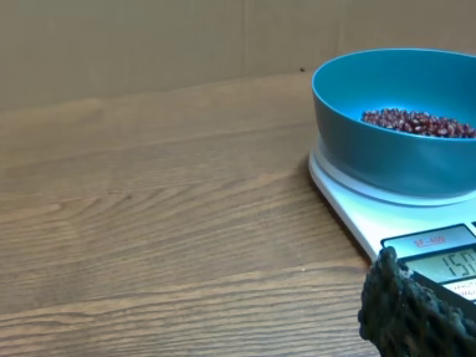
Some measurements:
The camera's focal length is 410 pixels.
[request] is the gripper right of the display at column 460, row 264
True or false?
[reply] false
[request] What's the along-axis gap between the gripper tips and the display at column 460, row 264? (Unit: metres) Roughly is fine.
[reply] 0.14 metres
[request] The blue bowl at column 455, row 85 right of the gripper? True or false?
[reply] true
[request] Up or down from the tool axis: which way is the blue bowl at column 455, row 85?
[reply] down
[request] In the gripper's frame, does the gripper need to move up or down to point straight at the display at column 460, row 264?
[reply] down
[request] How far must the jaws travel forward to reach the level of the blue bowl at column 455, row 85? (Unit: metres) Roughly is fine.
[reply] 0.28 metres
